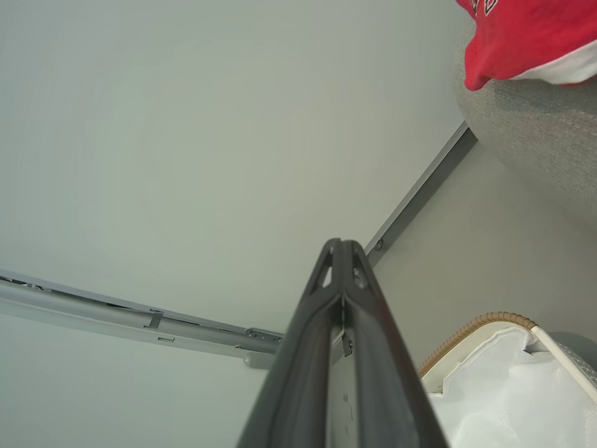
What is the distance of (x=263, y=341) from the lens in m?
0.935

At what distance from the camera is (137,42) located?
0.514 meters

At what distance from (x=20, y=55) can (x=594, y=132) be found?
0.736 metres

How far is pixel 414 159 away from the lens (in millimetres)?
661

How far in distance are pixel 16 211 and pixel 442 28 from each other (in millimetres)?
901

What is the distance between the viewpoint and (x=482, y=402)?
0.396 meters

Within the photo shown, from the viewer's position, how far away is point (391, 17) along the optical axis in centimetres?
50.9

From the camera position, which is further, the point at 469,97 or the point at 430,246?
the point at 430,246

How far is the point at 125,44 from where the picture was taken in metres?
0.514

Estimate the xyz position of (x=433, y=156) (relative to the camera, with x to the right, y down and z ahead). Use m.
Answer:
(0.305, -0.153, 0.659)

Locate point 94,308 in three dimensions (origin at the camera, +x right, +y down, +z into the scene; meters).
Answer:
(-0.480, 0.200, 0.762)

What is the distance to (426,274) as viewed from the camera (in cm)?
66.6

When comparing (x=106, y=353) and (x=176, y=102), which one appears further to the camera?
(x=106, y=353)

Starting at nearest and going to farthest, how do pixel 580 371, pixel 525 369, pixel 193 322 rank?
pixel 580 371, pixel 525 369, pixel 193 322

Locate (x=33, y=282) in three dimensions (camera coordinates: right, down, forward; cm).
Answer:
(-61.7, 13.6, 75.8)

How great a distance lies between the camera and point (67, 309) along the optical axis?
72.1 cm

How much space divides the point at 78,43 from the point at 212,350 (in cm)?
68.1

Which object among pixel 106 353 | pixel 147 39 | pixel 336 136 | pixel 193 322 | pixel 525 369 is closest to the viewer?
pixel 525 369

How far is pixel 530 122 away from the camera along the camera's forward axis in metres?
0.212

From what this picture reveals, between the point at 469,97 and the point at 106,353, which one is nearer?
the point at 469,97

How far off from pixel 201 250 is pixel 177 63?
1.328ft

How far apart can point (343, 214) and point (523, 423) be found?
0.503 meters

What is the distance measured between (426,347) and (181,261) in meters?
0.593
